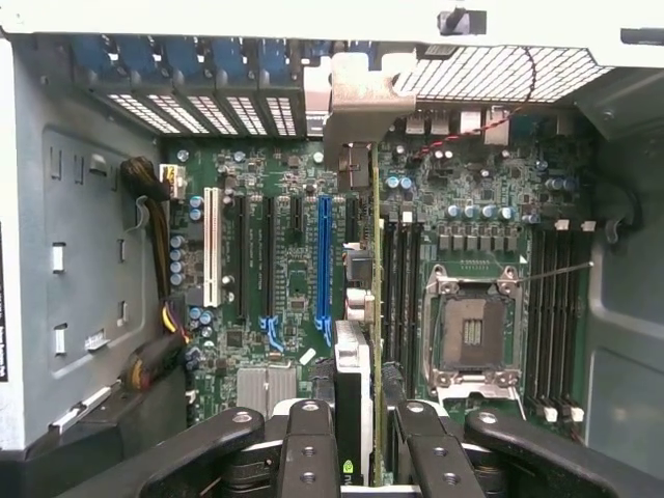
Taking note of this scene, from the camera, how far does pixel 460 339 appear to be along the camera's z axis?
31.3 centimetres

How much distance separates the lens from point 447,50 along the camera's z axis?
0.169 m

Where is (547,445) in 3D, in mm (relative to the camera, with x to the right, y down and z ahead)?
(47, 41, 87)

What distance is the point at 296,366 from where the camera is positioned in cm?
31.1

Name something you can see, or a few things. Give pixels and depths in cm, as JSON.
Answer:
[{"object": "gpu", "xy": [354, 365], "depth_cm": 13.1}, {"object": "open CPU socket", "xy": [471, 332], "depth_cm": 31.4}]

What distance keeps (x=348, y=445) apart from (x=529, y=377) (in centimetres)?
24.4

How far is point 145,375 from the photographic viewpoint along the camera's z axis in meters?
0.240

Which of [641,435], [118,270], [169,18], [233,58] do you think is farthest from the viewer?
[641,435]

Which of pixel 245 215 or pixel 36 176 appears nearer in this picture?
pixel 36 176

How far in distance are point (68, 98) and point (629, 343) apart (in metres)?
0.366

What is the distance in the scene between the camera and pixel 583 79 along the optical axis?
227 mm

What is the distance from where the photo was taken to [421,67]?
218mm

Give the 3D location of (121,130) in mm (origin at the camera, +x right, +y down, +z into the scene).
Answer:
(-125, -74, 243)

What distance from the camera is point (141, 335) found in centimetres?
27.4

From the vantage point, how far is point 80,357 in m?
0.205

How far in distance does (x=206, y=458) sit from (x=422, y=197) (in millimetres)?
256

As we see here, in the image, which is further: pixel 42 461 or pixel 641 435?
pixel 641 435

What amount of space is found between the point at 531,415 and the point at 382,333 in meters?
0.136
